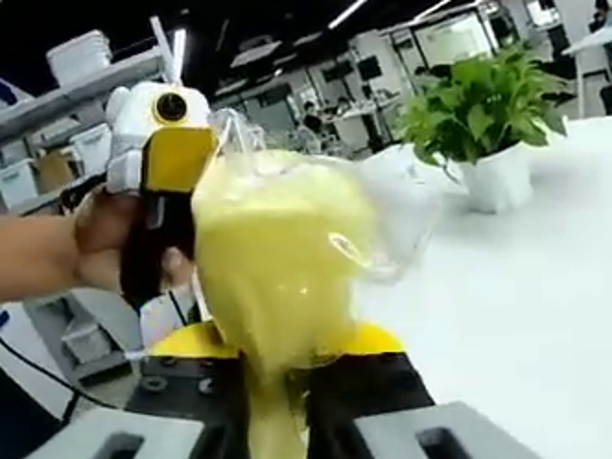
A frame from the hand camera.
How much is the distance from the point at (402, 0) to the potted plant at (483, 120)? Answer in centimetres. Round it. 572 cm
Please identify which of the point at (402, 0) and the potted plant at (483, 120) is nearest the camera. The potted plant at (483, 120)
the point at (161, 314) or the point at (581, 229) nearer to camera The point at (581, 229)
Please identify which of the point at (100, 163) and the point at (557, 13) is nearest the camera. The point at (100, 163)
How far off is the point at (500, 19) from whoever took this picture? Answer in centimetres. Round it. 456 cm
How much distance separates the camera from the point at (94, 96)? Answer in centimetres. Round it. 226 cm
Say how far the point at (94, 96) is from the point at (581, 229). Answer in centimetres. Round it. 272 cm
